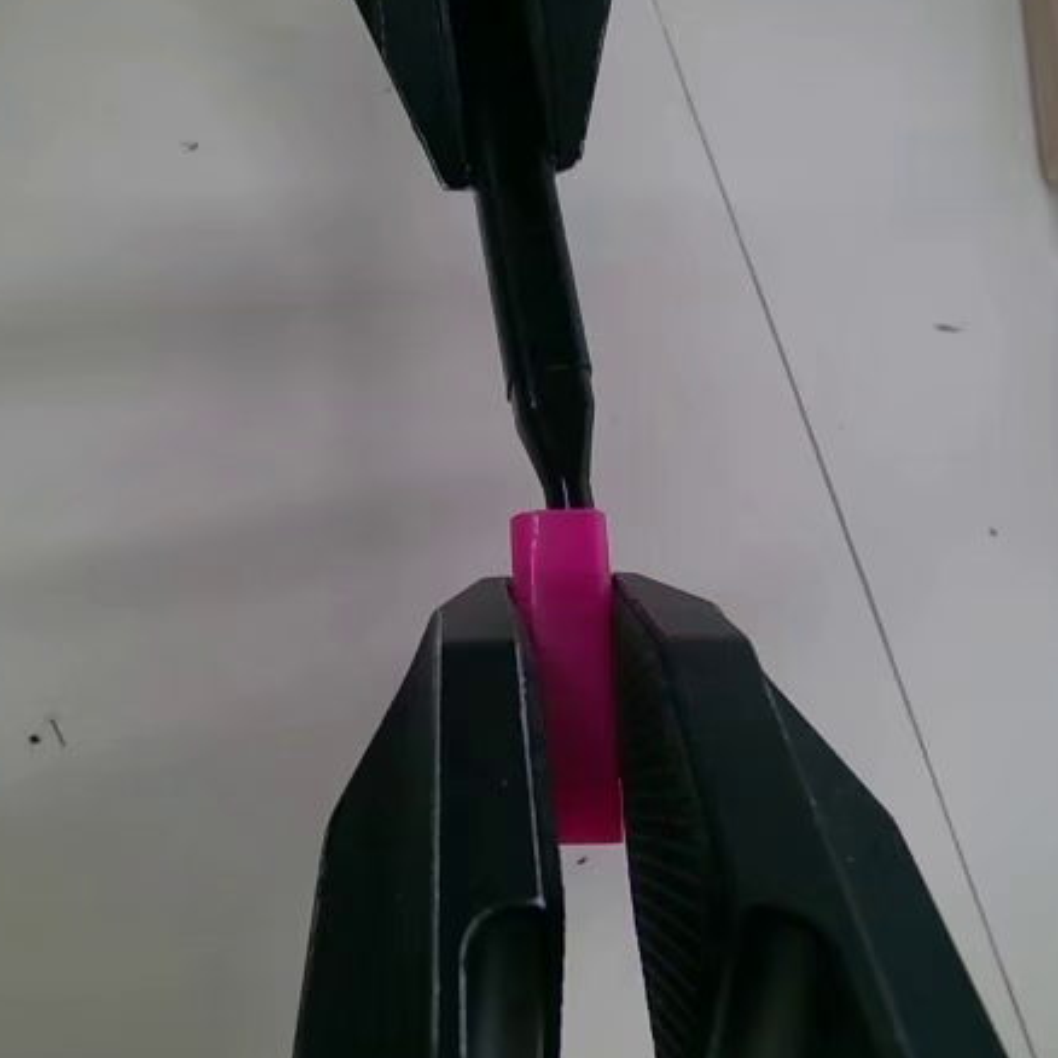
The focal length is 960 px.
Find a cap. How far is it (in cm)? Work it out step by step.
Location: (566, 670)
Edge pixels: (559, 511), (575, 844)
Span in pixels = sqrt((575 - 559)**2 + (844 - 511)**2) = 333 px
True span ~ 3.2 cm
Distance = focal length * true span / span in pixels = 960 * 3.2 / 333 = 9.2 cm
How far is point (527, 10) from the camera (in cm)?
10.7
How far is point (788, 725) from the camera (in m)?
0.07
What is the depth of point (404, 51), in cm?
10.4
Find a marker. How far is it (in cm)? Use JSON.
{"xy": [530, 310], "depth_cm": 10.8}
